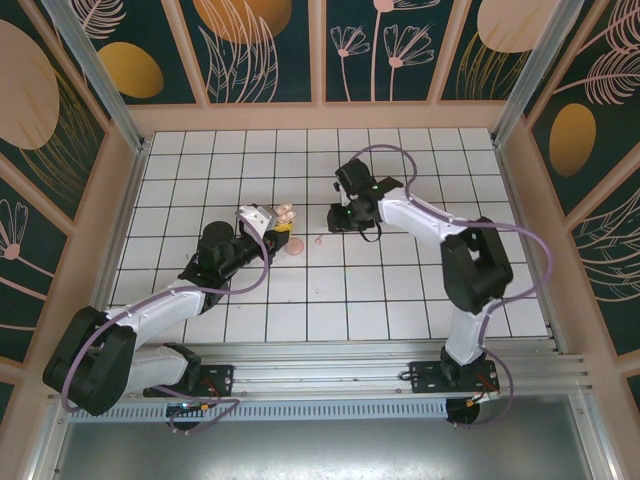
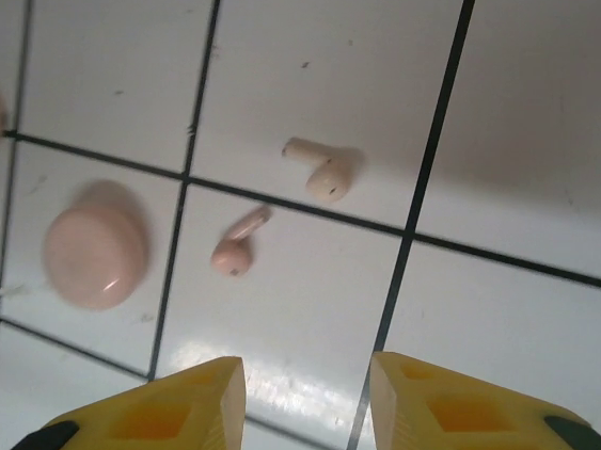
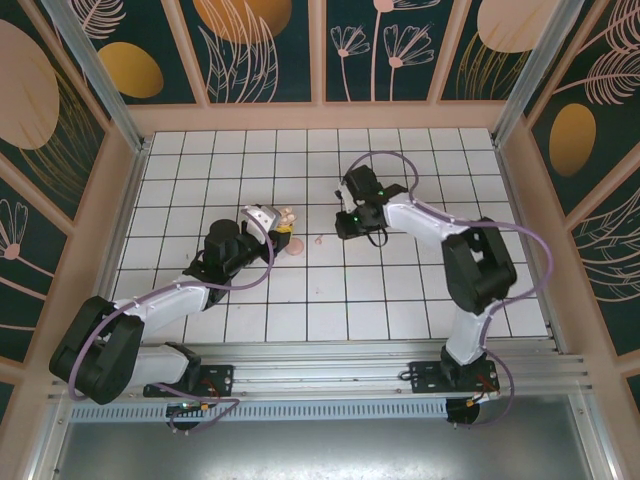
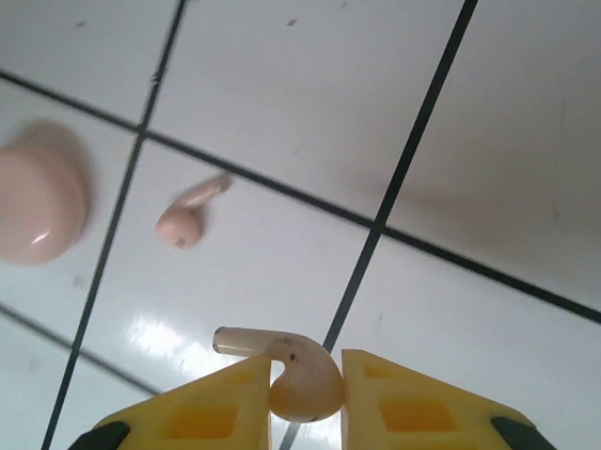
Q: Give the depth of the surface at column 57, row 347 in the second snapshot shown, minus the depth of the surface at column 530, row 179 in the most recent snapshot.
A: 8.1 cm.
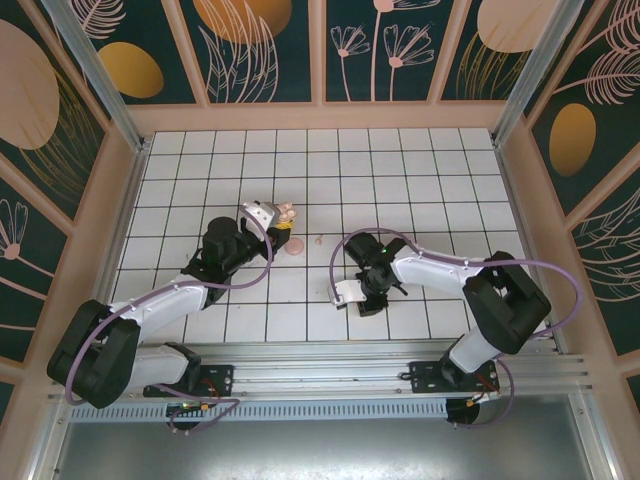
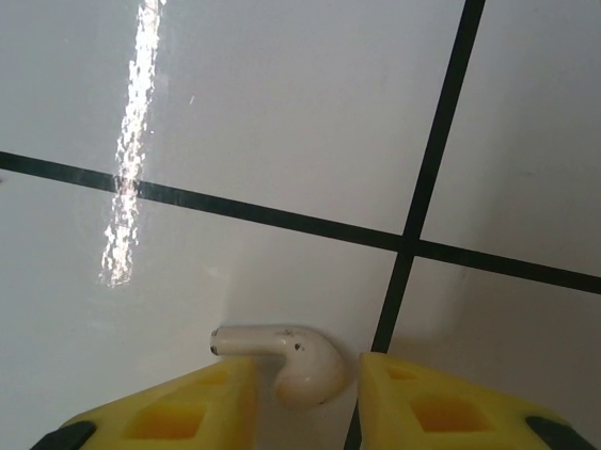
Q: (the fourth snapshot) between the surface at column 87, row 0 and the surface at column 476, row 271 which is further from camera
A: The surface at column 87, row 0.
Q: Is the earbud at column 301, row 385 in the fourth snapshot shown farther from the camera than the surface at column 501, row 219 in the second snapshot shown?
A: No.
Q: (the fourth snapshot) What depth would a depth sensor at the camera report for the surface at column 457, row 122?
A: About 14.0 cm.
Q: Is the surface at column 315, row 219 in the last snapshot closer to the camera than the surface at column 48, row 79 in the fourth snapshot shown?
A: Yes.
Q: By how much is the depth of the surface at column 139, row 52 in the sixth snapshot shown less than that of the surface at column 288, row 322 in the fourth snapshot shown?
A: 7.1 cm.
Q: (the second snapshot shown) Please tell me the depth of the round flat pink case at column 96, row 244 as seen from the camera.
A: About 18.4 cm.
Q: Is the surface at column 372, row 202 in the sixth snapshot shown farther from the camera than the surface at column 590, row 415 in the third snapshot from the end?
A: No.
